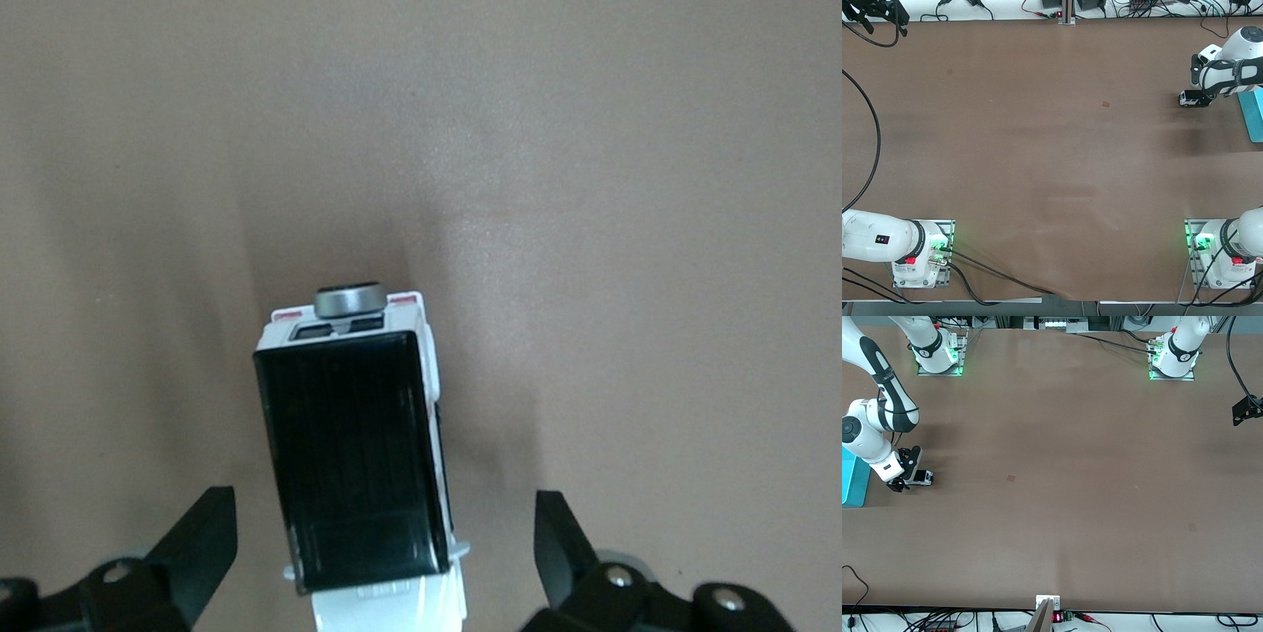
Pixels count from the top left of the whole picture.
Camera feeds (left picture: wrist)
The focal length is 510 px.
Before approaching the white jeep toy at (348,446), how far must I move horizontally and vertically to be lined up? Left 0.3 inches, then up 1.3 inches.
